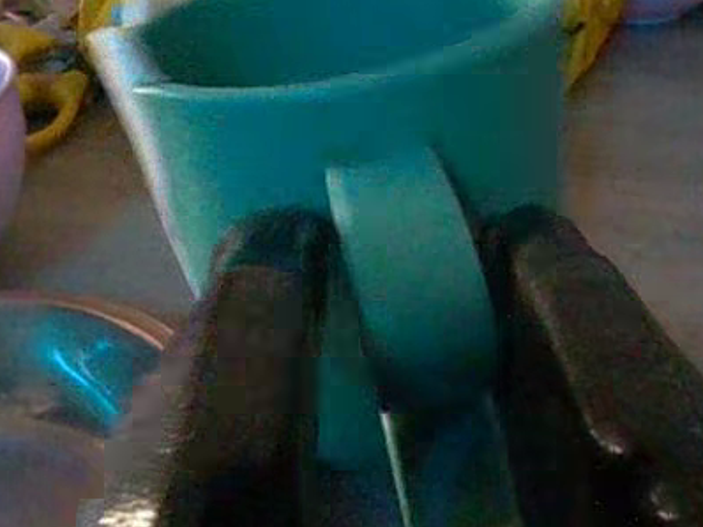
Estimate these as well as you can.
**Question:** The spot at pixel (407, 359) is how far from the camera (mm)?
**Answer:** 82 millimeters

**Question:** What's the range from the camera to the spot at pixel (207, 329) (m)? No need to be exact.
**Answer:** 0.07 meters

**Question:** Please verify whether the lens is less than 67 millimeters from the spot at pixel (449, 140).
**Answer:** no

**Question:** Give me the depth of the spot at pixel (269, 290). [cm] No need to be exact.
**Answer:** 7 centimeters

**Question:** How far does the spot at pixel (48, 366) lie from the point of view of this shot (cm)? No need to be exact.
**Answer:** 17 centimeters

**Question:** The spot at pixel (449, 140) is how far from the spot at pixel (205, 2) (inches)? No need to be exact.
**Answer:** 3 inches

